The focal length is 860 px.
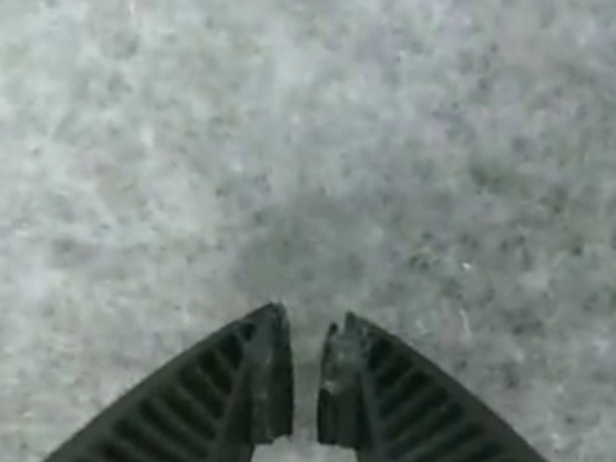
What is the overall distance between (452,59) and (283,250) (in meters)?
0.04

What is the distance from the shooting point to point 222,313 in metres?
0.13

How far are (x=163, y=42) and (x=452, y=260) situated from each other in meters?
0.05

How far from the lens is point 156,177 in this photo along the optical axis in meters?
0.12

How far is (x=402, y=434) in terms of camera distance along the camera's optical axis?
101 mm

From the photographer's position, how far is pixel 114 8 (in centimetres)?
11.7

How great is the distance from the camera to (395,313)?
0.13 meters

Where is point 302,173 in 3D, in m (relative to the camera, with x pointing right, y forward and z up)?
(-0.001, 0.123, 0.008)

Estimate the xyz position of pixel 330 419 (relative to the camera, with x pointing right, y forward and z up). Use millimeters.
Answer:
(3, 114, -25)

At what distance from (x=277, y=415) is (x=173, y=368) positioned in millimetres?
16

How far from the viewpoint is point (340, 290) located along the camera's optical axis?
127mm

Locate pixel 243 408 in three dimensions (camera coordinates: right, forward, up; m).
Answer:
(-0.008, 0.109, -0.022)

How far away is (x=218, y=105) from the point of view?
0.12 m

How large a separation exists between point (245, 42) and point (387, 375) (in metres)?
0.05

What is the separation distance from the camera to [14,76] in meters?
0.12

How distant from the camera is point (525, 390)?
0.433 feet

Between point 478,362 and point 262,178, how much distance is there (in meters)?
0.04
